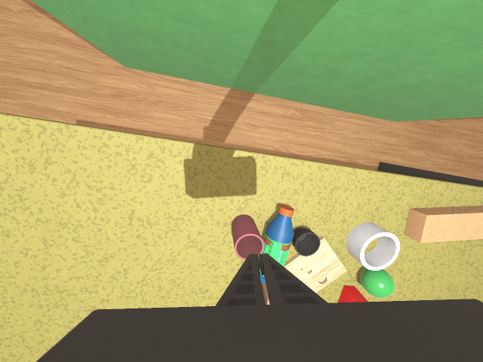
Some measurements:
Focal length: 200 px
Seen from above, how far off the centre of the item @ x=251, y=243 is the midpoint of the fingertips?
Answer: About 0.11 metres
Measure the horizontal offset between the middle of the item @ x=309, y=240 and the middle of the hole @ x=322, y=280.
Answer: About 0.14 metres
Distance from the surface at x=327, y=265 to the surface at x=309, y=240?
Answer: About 0.09 metres
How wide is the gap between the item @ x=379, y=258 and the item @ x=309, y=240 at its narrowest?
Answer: About 0.09 metres
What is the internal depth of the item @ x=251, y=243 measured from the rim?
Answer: About 0.08 metres
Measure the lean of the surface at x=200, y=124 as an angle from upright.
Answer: About 90 deg
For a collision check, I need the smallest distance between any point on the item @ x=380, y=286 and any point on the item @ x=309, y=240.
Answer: About 0.16 metres
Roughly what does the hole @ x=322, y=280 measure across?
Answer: About 0.02 metres
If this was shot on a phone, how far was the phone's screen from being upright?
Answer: About 74 deg
